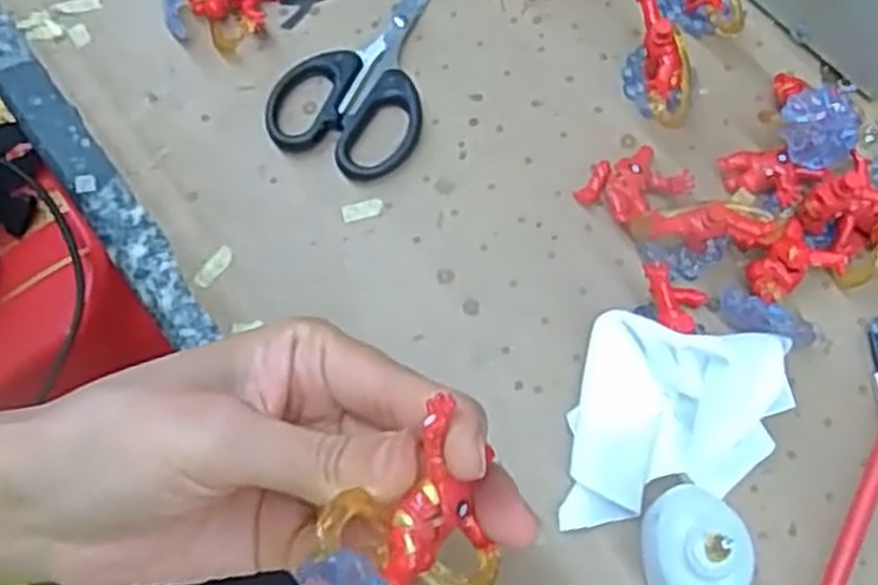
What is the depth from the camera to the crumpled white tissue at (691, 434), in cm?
32.1
